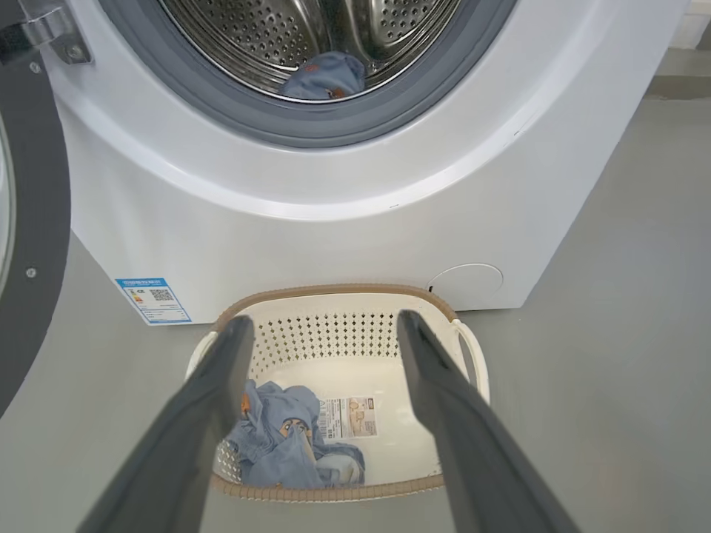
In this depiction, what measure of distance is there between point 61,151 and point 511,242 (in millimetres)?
457

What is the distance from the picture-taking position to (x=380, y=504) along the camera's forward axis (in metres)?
0.40

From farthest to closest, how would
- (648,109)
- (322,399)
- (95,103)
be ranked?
(648,109) → (322,399) → (95,103)

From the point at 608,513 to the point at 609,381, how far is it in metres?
0.17

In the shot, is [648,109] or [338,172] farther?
[648,109]

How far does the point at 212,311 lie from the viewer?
0.51m

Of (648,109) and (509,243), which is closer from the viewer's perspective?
(509,243)

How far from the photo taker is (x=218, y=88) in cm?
31.4

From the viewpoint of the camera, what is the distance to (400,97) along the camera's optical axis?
32.5 centimetres

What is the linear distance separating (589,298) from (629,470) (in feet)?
0.84

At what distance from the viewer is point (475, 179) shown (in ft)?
1.22

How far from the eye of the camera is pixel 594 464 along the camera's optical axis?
43.2 cm

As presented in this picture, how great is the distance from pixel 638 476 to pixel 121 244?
646 millimetres

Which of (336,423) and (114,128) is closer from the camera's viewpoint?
(114,128)

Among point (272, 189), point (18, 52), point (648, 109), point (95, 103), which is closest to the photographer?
point (18, 52)

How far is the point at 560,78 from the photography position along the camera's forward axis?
0.31 metres

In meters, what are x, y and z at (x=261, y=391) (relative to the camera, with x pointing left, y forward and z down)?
(0.111, 0.428, 0.149)

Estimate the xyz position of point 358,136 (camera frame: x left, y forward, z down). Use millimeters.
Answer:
(-3, 348, -125)

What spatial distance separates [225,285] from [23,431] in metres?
0.33

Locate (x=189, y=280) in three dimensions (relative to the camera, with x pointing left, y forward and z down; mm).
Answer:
(213, 458, 19)

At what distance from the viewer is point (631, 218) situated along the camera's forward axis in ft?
2.40

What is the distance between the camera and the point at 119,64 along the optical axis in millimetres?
274

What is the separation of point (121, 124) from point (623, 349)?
67.9 centimetres
